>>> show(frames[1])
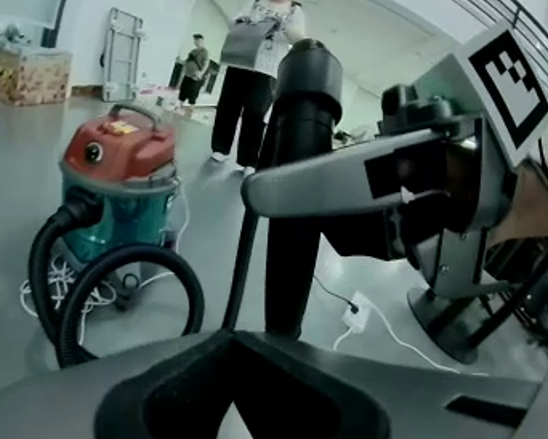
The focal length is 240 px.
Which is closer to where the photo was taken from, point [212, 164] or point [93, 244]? Point [93, 244] sits closer.
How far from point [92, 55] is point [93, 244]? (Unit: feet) Close to 9.6 feet.
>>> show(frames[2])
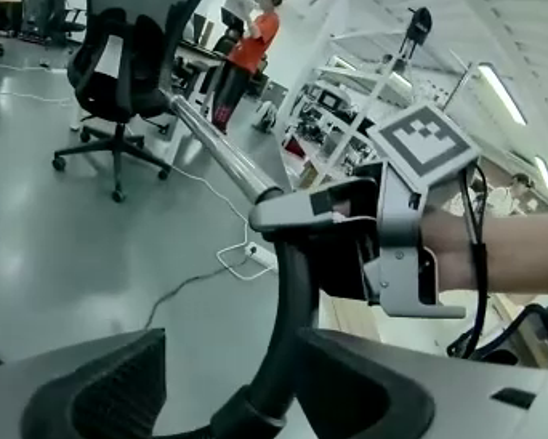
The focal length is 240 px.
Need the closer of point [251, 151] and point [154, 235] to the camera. Point [154, 235] is the nearer one.
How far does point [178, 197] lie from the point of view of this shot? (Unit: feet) It's 4.3 feet away.
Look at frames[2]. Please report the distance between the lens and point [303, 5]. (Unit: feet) Somewhere near 15.1 feet.
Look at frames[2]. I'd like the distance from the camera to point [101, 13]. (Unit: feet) About 2.0 feet from the camera.
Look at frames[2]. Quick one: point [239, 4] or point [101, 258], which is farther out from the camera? Probably point [239, 4].
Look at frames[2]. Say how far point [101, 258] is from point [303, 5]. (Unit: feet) About 21.6 feet, straight-line.
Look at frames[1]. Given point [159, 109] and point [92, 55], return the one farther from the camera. The more distant is point [159, 109].
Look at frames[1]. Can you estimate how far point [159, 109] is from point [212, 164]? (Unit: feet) approx 6.6 feet
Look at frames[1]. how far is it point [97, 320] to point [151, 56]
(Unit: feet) About 13.3 feet apart.
